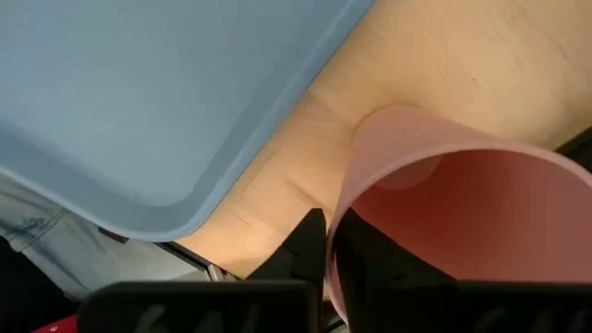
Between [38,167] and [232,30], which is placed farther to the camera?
[38,167]

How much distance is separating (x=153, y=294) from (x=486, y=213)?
126 mm

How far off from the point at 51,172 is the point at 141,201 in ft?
0.211

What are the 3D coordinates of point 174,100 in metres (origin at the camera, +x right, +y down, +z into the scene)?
(-0.077, -0.043, 0.188)

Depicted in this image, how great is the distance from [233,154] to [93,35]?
0.106 metres

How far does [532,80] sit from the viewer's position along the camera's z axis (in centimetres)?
15.1

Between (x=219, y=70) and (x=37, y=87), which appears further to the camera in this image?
(x=37, y=87)

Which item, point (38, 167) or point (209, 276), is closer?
point (38, 167)

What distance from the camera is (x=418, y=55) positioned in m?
0.154

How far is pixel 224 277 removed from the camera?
0.923ft

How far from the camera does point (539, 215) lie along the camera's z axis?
9.7 centimetres

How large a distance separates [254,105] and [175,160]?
7.7 cm

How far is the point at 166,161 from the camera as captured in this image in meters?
0.215

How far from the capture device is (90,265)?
1.808 ft

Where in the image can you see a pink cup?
(444,213)

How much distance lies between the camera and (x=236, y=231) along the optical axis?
24.5cm

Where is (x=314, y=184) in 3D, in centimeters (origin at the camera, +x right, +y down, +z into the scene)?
(1.2, 1.1, 20.7)

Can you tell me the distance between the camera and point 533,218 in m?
0.099
